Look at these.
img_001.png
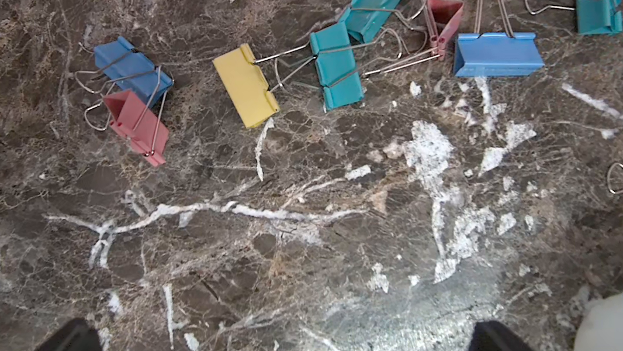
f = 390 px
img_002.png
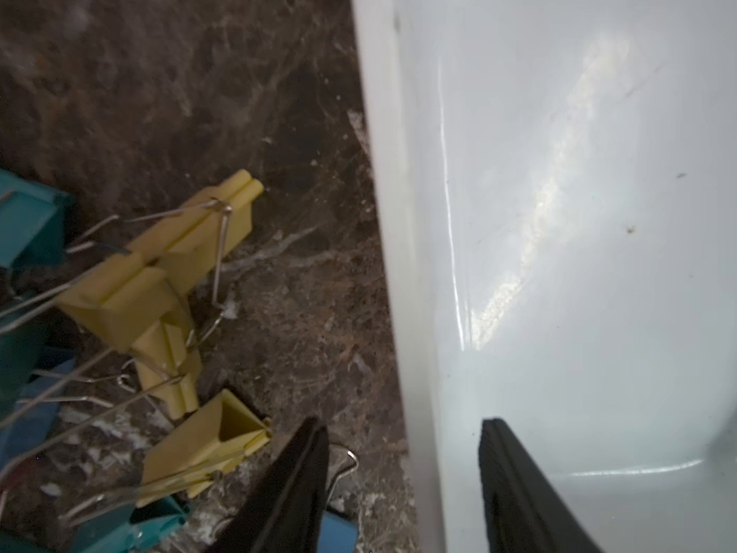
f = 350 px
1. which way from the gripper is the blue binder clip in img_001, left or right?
left
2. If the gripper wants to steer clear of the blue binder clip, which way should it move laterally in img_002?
right
